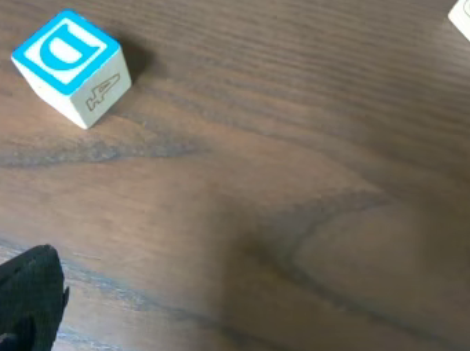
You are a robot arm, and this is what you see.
* **fingertip approach distance the block @ (70, 62):** 8.7 centimeters
* **required lateral move for the block @ (70, 62):** left
* **the block @ (70, 62) vertical displacement from fingertip boresight, wrist camera:** 2.1 centimeters up
